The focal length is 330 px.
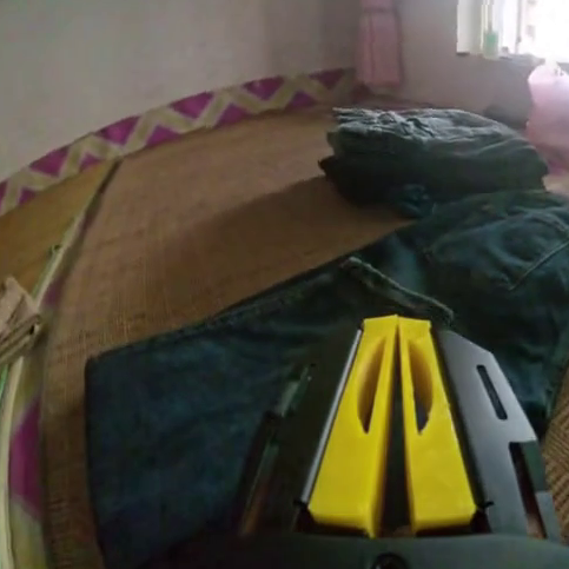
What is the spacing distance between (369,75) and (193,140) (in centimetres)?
104.4

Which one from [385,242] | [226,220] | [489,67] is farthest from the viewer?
[489,67]

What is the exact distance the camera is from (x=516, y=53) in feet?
3.570

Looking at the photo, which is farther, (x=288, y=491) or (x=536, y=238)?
(x=536, y=238)

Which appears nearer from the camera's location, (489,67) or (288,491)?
(288,491)

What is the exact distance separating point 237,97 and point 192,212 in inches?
55.47

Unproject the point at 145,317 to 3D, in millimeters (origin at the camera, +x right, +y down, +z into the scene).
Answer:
(-226, 48, 529)

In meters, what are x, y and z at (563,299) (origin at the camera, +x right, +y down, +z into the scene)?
(0.338, 0.013, 0.306)

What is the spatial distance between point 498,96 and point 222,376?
63.19 inches

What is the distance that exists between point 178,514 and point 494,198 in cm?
67.0

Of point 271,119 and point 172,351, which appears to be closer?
point 172,351

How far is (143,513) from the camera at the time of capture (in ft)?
0.871

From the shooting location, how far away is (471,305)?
0.360 m

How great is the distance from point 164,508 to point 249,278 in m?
0.354

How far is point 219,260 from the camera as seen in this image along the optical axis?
0.612m

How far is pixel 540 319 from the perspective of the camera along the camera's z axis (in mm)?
301

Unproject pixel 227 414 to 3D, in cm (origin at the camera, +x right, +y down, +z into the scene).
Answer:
(-6.4, 13.1, 33.6)

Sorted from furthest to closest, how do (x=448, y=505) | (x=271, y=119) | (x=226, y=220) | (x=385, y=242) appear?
(x=271, y=119) > (x=226, y=220) > (x=385, y=242) > (x=448, y=505)

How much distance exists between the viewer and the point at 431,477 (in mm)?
58

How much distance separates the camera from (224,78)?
180.9 cm

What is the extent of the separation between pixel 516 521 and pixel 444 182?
2.043ft

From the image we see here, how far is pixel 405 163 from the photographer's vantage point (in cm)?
57.3

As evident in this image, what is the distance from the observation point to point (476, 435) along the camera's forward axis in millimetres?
62
